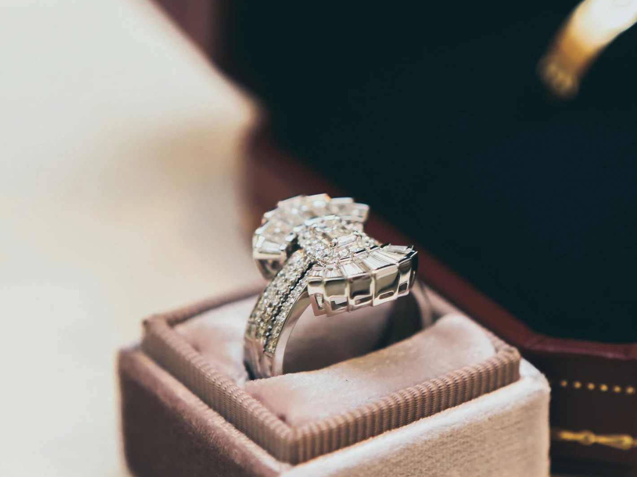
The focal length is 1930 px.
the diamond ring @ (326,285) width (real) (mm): 20
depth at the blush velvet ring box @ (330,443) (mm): 219
